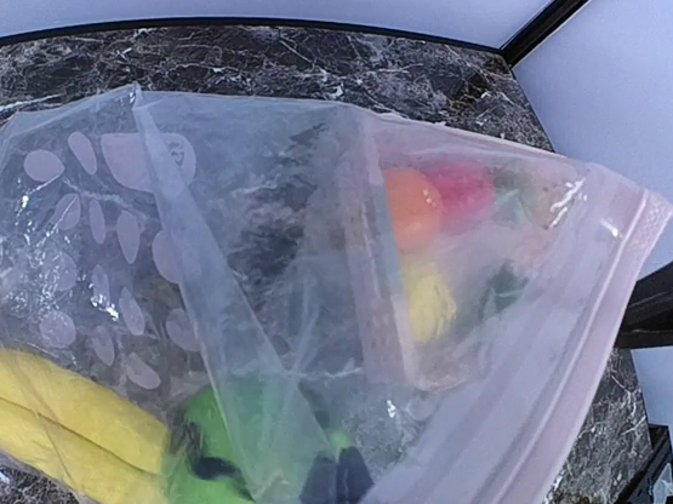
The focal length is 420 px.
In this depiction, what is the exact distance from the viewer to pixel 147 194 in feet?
0.973

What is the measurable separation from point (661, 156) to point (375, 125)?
1.507 ft

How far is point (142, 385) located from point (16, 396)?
8.8 cm

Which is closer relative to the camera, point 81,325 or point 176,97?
point 81,325

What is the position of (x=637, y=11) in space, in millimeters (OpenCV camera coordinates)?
(466, -366, 448)

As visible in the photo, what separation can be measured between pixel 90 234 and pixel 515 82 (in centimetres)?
64.1

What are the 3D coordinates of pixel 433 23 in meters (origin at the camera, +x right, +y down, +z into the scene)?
(0.147, -0.341, 0.548)

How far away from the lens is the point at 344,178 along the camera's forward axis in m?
0.366

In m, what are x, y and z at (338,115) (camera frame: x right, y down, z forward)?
(0.003, -0.136, 0.402)

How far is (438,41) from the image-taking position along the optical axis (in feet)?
1.783

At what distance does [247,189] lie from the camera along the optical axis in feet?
1.118

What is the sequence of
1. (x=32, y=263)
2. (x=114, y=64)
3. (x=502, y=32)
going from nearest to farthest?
1. (x=32, y=263)
2. (x=114, y=64)
3. (x=502, y=32)

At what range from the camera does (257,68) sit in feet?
1.277

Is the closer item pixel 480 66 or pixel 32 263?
pixel 32 263

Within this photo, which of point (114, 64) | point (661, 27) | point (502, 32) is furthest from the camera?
point (502, 32)

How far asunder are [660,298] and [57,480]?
319mm

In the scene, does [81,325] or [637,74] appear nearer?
[81,325]

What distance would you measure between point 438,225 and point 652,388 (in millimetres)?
556

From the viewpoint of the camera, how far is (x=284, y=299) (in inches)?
12.36

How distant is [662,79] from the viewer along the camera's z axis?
17.69 inches

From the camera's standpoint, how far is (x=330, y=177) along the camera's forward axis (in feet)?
1.208

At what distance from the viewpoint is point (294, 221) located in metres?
0.346

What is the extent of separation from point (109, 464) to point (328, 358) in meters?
0.171
